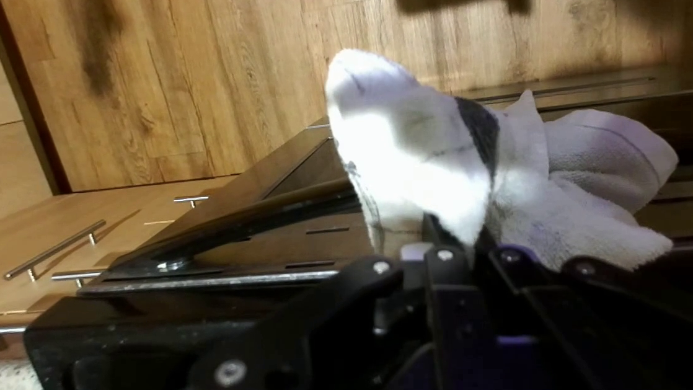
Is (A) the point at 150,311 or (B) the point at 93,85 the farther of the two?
(B) the point at 93,85

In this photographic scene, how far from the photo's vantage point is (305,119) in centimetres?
121.0

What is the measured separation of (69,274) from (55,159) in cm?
81.1

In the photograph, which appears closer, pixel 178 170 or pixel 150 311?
pixel 150 311

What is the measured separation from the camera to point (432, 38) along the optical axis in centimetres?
110.3

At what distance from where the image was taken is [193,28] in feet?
3.829

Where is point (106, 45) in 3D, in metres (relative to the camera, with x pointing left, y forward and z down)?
(0.626, 1.213, -0.391)

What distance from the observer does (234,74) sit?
47.04 inches

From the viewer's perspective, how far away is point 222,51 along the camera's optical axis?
1.178 meters

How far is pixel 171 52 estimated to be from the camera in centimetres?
119.4

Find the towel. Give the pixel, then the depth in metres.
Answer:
[401, 118], 0.163 metres

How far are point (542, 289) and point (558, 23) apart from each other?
111.9 centimetres

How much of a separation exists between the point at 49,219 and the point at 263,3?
2.294ft

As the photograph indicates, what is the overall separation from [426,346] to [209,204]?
0.430 metres

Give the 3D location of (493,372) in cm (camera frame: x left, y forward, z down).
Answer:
(-2.5, 7.6, 3.0)

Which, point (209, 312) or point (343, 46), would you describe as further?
point (343, 46)

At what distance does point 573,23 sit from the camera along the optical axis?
1.028 meters

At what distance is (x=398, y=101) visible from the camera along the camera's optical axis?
0.165m
